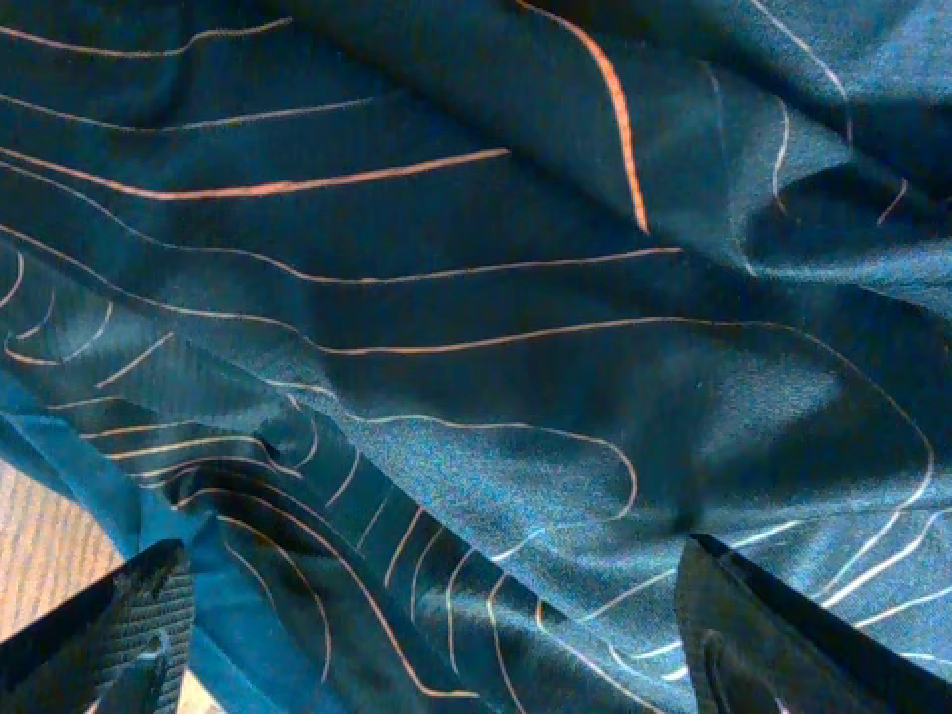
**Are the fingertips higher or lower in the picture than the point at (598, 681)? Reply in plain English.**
The fingertips are higher in the picture.

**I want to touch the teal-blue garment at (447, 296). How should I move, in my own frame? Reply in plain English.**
Roughly 0.3 centimetres to the right, 3.8 centimetres up and 2.3 centimetres forward.

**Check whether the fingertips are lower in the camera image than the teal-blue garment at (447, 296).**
Yes.

